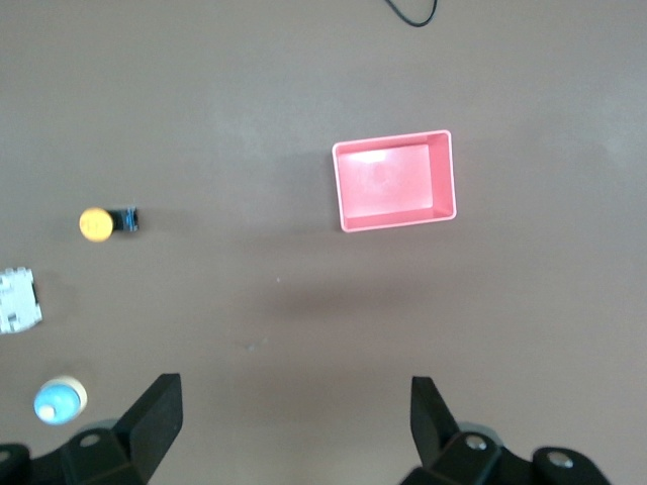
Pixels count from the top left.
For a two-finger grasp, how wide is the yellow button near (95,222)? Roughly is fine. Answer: roughly 4 centimeters
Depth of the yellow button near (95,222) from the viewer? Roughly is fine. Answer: It's about 47 centimeters away.
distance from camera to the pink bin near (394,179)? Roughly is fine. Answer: The depth is 54 centimeters.
